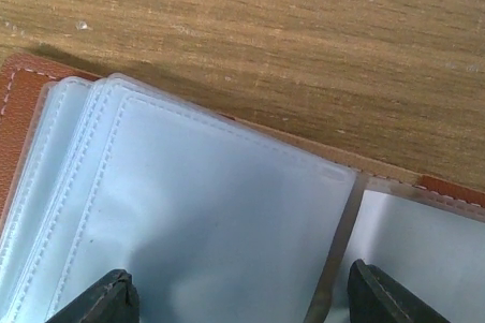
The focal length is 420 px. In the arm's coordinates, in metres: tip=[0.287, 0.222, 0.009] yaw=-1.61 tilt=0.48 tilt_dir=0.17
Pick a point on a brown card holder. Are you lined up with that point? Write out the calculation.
Brown card holder: pixel (24, 75)
Spot straight below the gripper: (244, 291)
Gap right in the image: about -0.056 m
Gap up in the image: about 0.052 m
Image right, in the arm's axes = (cos(yaw), sin(yaw)) = (cos(-1.61), sin(-1.61)) = (-0.039, -0.999)
Image up, in the arm's axes = (-sin(yaw), cos(yaw)) = (0.999, -0.039)
Move = gap right * image right + gap up * image up = -0.056 * (-0.039, -0.999) + 0.052 * (0.999, -0.039) = (0.054, 0.054) m
Goal = tip + move = (0.287, 0.222) + (0.054, 0.054) = (0.341, 0.276) m
Length of the move = sqrt(0.054^2 + 0.054^2) = 0.076 m
Lined up (within 0.02 m)? 0.076 >= 0.02, so no
